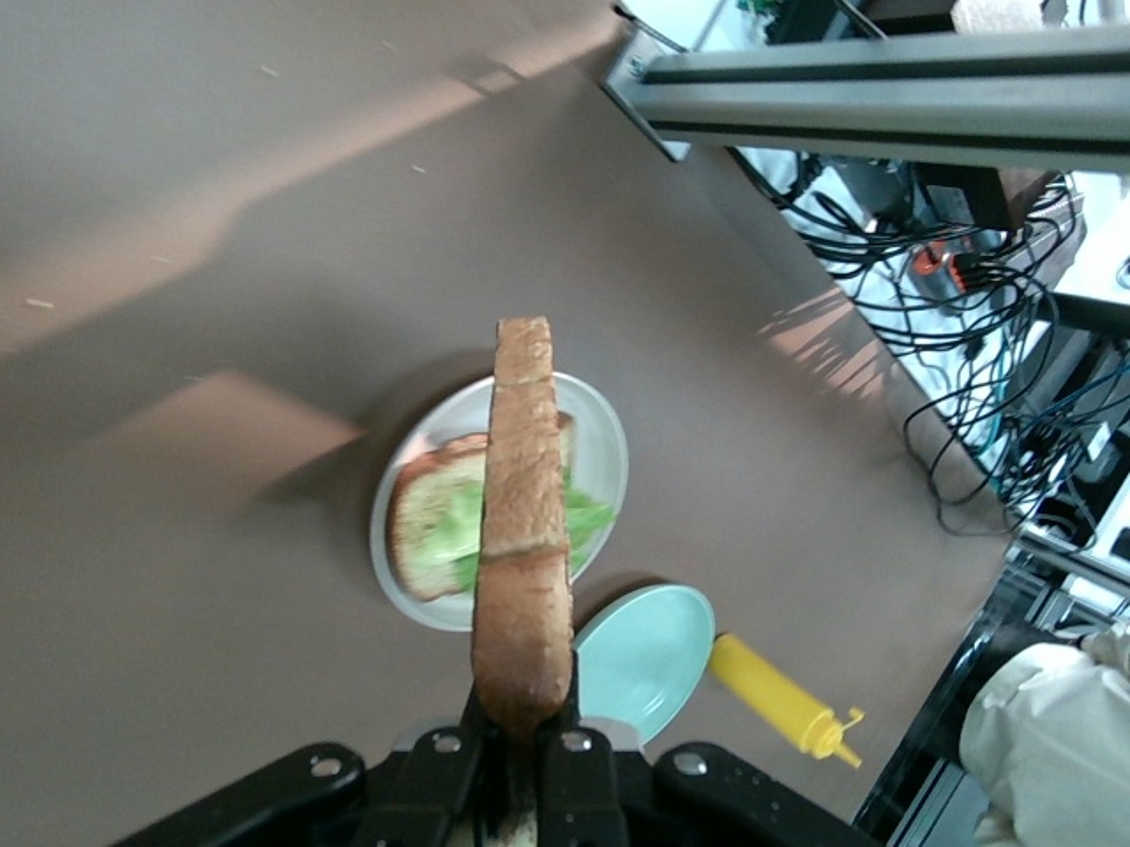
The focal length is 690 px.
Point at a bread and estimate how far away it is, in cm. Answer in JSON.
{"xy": [523, 600], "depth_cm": 13.5}
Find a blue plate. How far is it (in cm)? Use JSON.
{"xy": [645, 648], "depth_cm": 67.4}
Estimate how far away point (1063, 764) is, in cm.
121.0
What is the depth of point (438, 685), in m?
0.541
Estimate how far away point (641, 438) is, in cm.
57.4
